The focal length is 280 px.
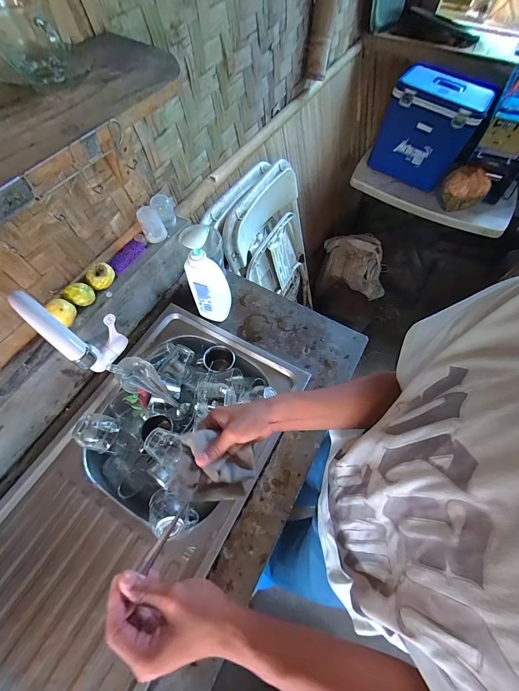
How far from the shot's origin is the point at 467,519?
0.211 meters

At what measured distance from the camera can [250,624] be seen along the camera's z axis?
289mm

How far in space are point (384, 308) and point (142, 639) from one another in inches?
70.82

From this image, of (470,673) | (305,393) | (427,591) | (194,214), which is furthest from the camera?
(194,214)

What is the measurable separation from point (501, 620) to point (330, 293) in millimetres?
1425

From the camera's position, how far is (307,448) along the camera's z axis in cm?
58.5

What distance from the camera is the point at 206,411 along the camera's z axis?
55.3cm

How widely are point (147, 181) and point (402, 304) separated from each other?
178.6 centimetres

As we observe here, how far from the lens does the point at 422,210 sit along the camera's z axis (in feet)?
4.422

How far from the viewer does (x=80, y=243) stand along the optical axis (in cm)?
59.2

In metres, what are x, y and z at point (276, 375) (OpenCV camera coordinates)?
(0.039, 0.069, 0.653)

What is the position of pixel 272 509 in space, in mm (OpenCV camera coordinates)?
(24, 308, 529)

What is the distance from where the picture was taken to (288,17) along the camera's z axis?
0.853 meters

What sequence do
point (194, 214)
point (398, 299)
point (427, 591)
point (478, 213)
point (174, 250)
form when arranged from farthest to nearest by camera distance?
point (398, 299), point (478, 213), point (194, 214), point (174, 250), point (427, 591)

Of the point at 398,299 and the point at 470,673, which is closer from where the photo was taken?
the point at 470,673

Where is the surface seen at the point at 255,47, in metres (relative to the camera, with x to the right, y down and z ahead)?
(-0.010, -0.852, 0.806)

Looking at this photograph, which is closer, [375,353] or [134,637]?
[134,637]

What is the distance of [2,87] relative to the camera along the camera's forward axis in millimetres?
359

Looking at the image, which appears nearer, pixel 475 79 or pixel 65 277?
pixel 65 277

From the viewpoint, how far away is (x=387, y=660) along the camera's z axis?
0.307 meters

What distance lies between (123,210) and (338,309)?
1.092 metres

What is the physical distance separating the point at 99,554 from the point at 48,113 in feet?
2.249

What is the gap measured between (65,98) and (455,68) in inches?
64.53
